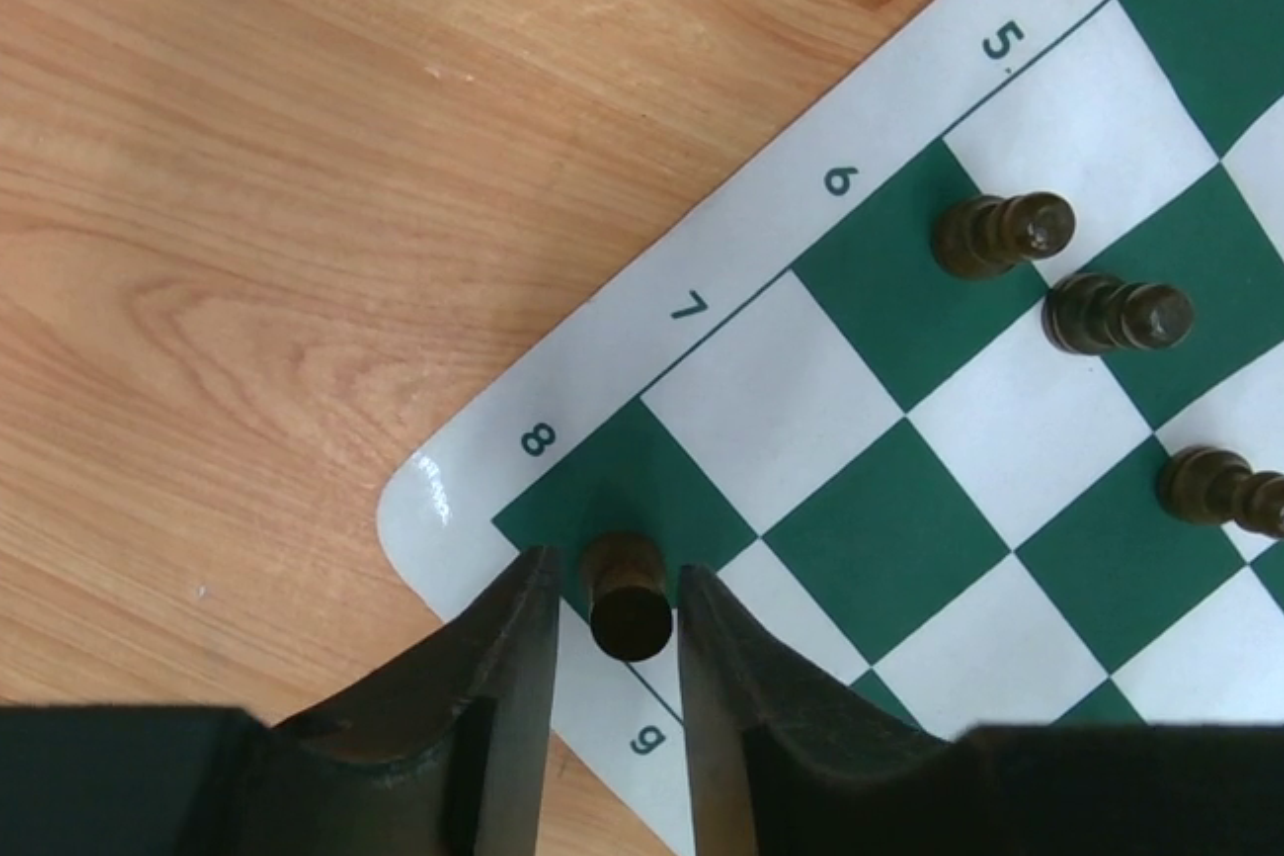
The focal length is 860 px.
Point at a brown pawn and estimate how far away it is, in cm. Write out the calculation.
Pixel: (623, 566)
Endpoints: (589, 601), (665, 591)
Size in pixels = √((665 - 589)² + (601 - 591)²) = 77 px
Actual size ≈ 1.3 cm
Depth = focal length · actual size / size in pixels = 860 · 1.3 / 77 = 14.5 cm
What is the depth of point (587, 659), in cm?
17.1
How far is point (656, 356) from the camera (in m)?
0.161
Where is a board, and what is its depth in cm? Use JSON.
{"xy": [808, 408], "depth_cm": 16.5}
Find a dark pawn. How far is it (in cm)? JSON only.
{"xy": [1215, 493], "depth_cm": 16.1}
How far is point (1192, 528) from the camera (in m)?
0.175
